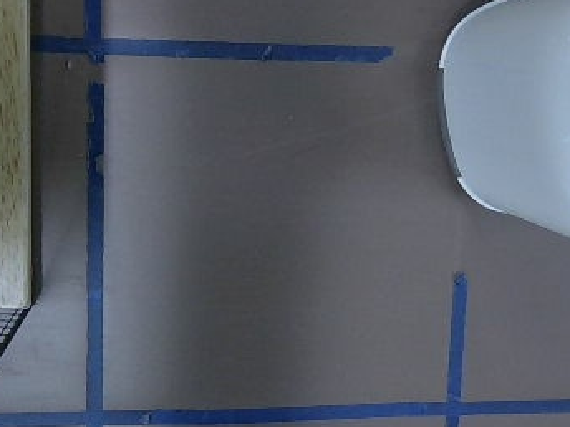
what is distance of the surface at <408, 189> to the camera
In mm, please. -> 499 mm
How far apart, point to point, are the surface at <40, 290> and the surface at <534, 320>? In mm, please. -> 327 mm
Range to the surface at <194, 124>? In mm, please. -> 473 mm
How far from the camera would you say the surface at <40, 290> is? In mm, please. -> 479 mm
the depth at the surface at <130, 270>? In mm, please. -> 485 mm
